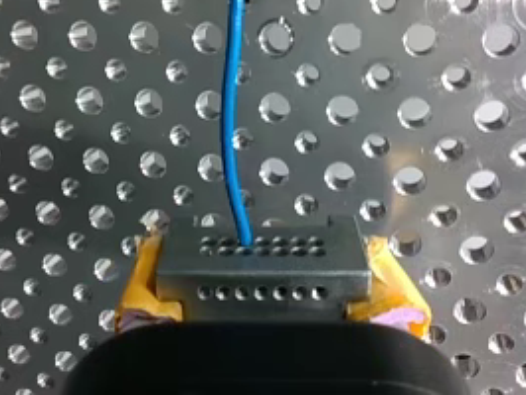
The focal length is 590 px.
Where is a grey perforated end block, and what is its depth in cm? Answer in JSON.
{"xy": [287, 279], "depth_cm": 11.1}
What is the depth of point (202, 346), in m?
0.077
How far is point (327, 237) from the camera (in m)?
0.122
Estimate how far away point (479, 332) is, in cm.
18.3
